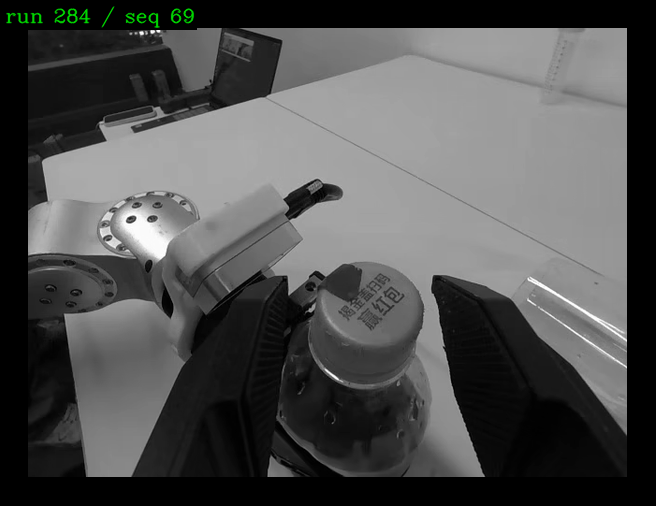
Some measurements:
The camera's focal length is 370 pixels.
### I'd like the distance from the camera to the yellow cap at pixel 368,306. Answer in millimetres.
95 millimetres

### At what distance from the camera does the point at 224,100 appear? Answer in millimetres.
1030 millimetres

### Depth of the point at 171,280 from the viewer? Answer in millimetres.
153 millimetres

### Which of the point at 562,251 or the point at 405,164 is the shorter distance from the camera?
The point at 562,251

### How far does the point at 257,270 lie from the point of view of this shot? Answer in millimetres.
137 millimetres

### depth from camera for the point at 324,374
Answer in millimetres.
114 millimetres

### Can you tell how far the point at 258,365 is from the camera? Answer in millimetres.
66 millimetres

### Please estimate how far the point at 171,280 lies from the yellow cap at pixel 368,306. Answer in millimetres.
95 millimetres

